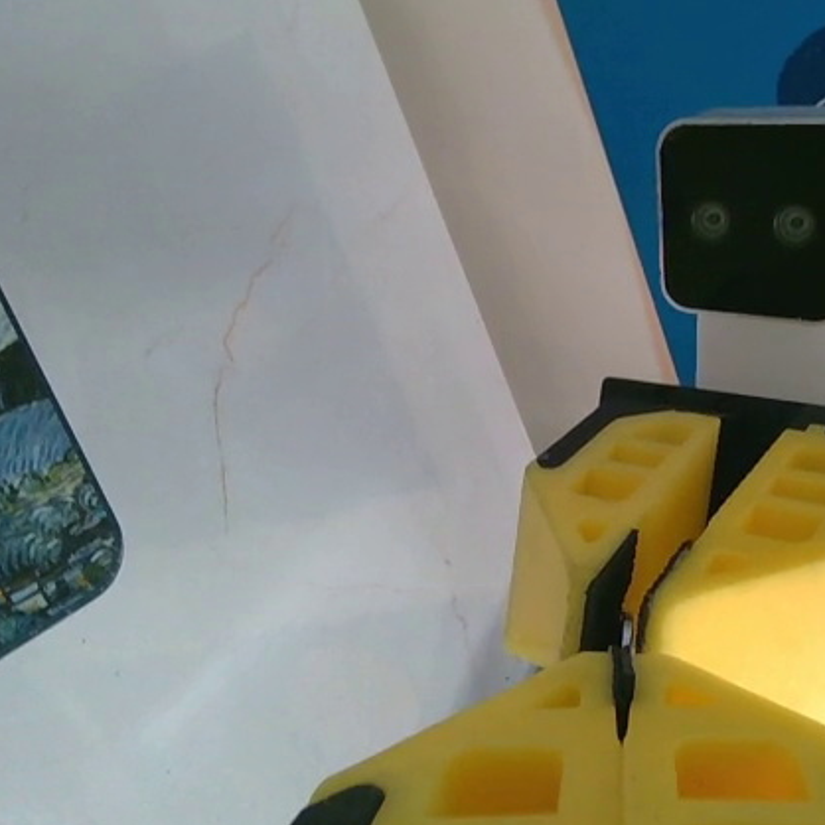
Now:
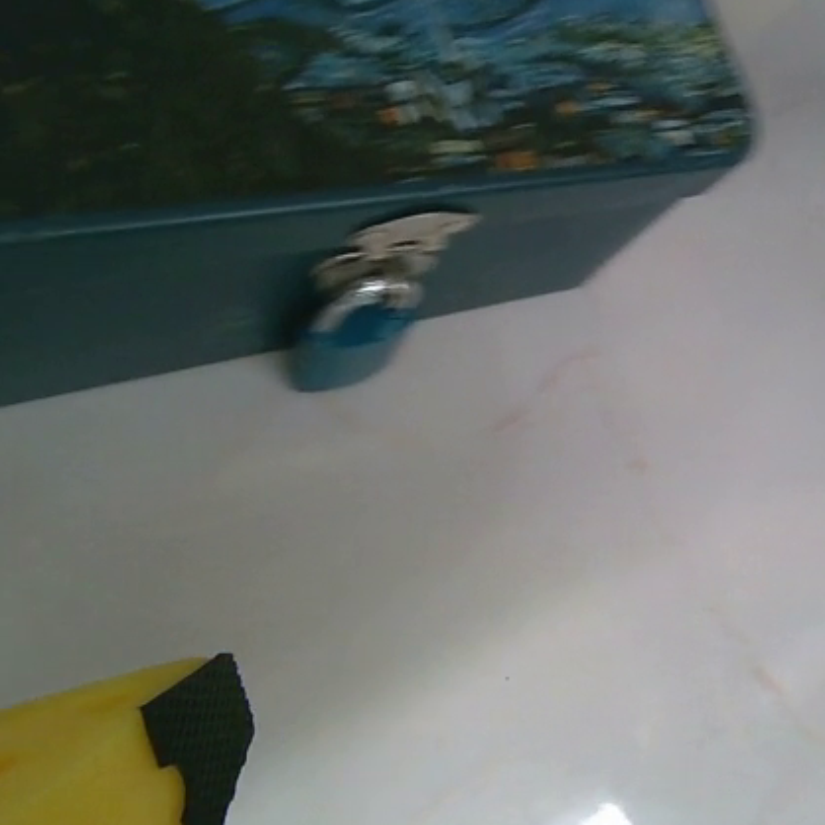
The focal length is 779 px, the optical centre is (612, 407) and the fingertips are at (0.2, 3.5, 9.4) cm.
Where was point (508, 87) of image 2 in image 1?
out of view
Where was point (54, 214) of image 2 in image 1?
out of view
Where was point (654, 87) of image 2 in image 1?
[5, 560]
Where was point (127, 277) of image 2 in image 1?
out of view
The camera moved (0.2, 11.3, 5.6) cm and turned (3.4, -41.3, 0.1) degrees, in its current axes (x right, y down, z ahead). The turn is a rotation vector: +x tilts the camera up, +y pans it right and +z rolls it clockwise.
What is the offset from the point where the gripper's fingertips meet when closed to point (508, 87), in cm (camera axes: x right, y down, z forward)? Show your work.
Same point in image 1: out of view, so can't triangulate
Depth by eye ≈ 14.1 cm
Right of the camera = (x - centre x) · depth / focal length = (508 - 612) · 14.1 / 779 = -1.9 cm
Down from the camera = (y - centre y) · depth / focal length = (87 - 407) · 14.1 / 779 = -5.8 cm
From the fingertips = (right, down, depth) - fingertips = (-1.9, -5.8, 14.1) - (0.2, 3.5, 9.4) = (-2.1, -9.3, 4.7) cm
If I closed now, would that point be between the fingertips? no
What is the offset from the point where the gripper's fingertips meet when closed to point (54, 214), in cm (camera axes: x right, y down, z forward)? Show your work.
Same point in image 1: out of view, so can't triangulate
Depth by eye ≈ 9.8 cm
Right of the camera = (x - centre x) · depth / focal length = (54 - 612) · 9.8 / 779 = -7.0 cm
Down from the camera = (y - centre y) · depth / focal length = (214 - 407) · 9.8 / 779 = -2.4 cm
From the fingertips = (right, down, depth) - fingertips = (-7.0, -2.4, 9.8) - (0.2, 3.5, 9.4) = (-7.2, -5.9, 0.4) cm
If I closed now, would that point be between the fingertips? no
